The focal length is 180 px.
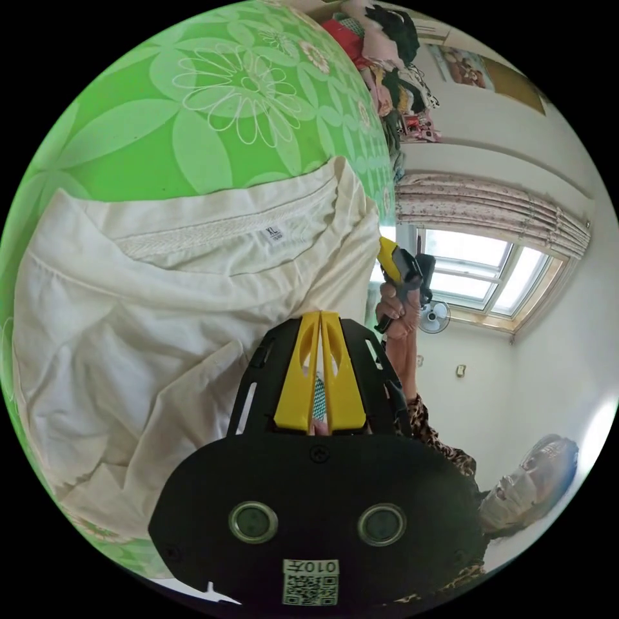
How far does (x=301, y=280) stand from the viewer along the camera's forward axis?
14.6 centimetres

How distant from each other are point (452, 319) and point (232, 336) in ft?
10.887

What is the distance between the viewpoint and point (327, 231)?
0.163 meters

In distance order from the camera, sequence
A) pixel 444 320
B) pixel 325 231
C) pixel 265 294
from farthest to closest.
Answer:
pixel 444 320
pixel 325 231
pixel 265 294

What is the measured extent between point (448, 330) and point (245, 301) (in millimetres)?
3400

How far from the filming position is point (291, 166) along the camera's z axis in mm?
112

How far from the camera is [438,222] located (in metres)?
1.297

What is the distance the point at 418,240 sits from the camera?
5.898ft

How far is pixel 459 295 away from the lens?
7.680 feet

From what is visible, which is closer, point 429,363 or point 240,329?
point 240,329

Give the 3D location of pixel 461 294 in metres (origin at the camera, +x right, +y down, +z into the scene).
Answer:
(2.415, -0.342, 2.315)

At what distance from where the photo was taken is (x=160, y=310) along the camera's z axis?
0.065 m

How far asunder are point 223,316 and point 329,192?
0.155 meters

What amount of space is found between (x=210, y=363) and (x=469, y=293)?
3347 mm

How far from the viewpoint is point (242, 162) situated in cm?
8.1

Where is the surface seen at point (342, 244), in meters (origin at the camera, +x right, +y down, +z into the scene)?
(0.033, -0.078, 0.185)

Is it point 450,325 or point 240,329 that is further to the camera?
point 450,325

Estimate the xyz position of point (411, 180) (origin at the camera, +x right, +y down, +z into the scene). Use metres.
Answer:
(0.843, -1.140, 1.127)

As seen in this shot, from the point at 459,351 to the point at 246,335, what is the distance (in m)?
3.321

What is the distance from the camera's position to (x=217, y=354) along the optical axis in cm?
9.4

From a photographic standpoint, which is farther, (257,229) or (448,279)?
(448,279)

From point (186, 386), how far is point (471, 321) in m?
3.435

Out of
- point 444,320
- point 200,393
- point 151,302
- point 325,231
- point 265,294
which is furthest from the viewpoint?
point 444,320
